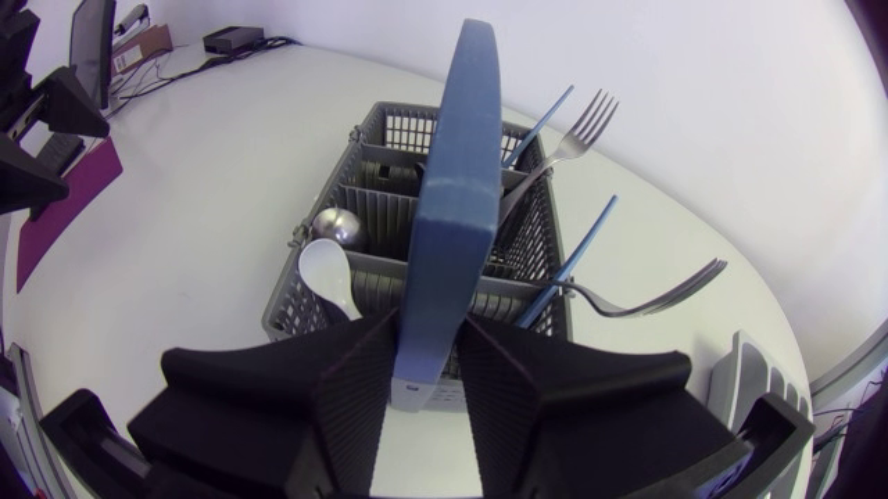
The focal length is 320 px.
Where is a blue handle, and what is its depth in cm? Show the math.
Position in the image: (455, 165)
Edge pixels: (415, 209), (498, 228)
Size in pixels = √((498 − 415)² + (228 − 209)²) = 85 px
Physical size ≈ 1.7 cm
Depth = focal length × physical size / size in pixels = 320 × 1.7 / 85 = 6.4 cm
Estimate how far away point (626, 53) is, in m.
0.365
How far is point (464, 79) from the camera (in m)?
0.089
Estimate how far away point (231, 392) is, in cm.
3.5
